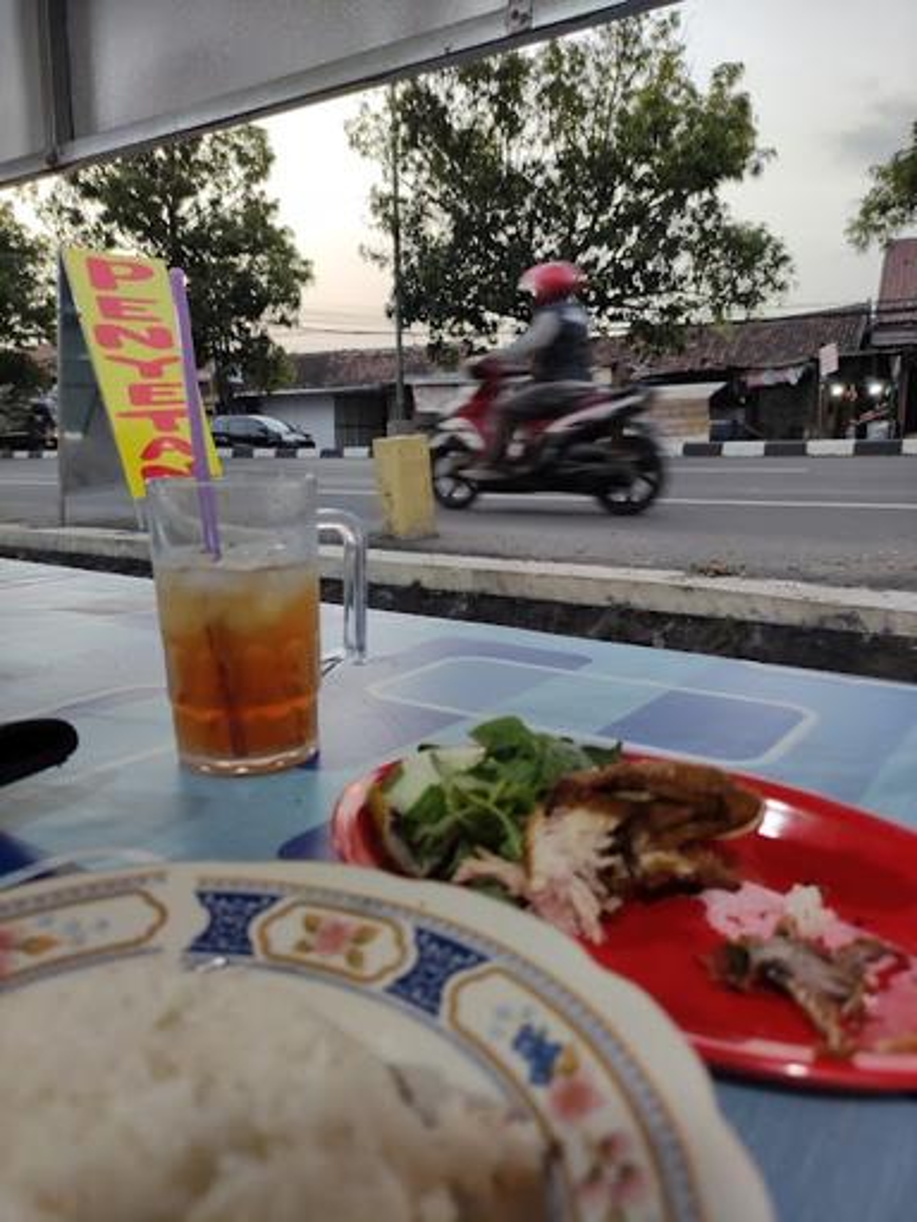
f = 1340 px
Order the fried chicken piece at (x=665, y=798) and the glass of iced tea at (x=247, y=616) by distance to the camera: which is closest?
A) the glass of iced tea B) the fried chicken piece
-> B
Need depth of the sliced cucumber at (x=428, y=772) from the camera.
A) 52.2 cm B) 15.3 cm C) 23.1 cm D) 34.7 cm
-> A
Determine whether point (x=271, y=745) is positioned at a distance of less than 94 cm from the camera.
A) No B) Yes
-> B
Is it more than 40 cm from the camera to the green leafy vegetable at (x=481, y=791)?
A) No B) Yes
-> B
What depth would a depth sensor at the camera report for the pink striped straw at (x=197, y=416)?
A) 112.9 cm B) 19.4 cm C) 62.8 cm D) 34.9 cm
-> C
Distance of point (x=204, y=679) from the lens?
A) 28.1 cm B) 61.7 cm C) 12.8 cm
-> B
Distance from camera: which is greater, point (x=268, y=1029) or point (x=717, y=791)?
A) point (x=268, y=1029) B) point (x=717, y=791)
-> B
